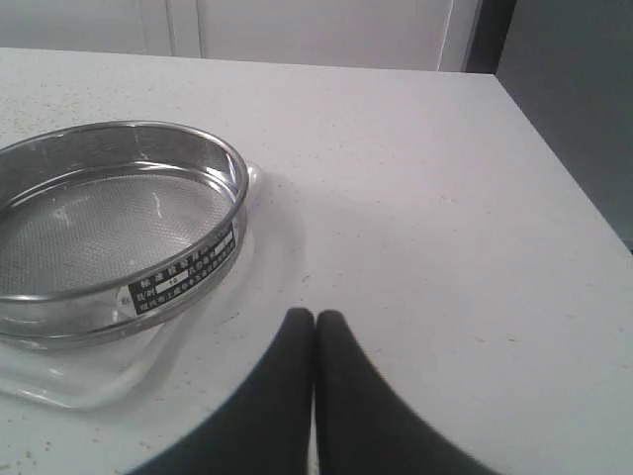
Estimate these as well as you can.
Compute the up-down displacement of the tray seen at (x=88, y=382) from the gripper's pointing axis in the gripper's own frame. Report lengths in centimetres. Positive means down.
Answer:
+11.3
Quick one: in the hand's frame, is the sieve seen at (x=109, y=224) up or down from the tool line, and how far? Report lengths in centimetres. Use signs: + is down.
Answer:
+6.8
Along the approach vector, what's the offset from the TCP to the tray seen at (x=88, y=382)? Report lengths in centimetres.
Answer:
12.8
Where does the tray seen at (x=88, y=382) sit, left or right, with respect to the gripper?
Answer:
left
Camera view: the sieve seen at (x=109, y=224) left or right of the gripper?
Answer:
left
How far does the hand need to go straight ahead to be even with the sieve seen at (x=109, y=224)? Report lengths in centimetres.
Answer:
25.9
